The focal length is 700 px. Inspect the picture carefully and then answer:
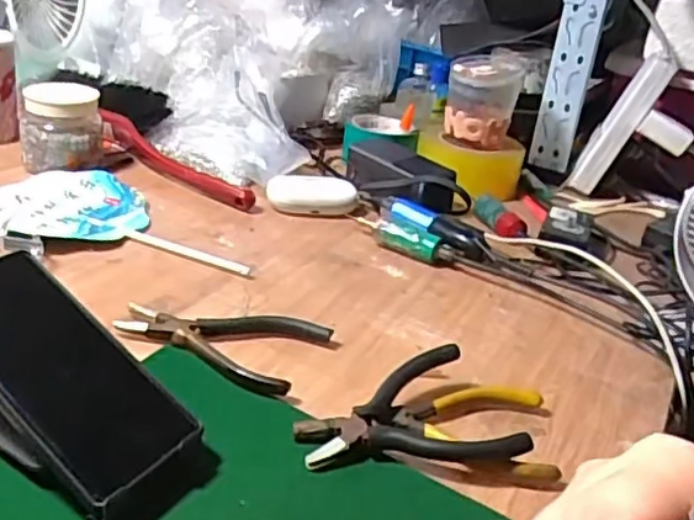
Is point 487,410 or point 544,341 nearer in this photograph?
point 487,410

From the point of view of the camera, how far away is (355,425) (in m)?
0.418

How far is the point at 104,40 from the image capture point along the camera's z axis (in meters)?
0.910

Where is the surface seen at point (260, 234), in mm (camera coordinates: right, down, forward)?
(-82, -24, 658)

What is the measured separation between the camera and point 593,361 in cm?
54.8

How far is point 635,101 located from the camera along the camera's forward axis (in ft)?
2.638

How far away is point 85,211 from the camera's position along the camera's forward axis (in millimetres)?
638

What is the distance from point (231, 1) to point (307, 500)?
2.344 ft

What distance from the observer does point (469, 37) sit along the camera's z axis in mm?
1010

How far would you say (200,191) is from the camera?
707mm

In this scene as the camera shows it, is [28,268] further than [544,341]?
No

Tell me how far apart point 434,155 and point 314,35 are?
0.256 meters

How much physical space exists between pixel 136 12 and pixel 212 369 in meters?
0.575

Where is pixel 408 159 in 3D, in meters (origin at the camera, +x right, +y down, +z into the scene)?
(0.065, -0.107, 0.738)

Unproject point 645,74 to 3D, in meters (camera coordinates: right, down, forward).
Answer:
(0.340, -0.213, 0.802)

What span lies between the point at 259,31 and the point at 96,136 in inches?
10.20

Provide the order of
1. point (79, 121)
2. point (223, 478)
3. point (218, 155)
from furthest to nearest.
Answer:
point (218, 155)
point (79, 121)
point (223, 478)

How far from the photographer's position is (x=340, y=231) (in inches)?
26.90

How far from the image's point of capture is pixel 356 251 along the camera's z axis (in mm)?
657

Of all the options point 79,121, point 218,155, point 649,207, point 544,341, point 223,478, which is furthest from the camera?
point 649,207

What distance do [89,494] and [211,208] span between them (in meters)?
0.381

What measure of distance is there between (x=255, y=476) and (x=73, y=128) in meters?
0.453

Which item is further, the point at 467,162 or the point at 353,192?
the point at 467,162
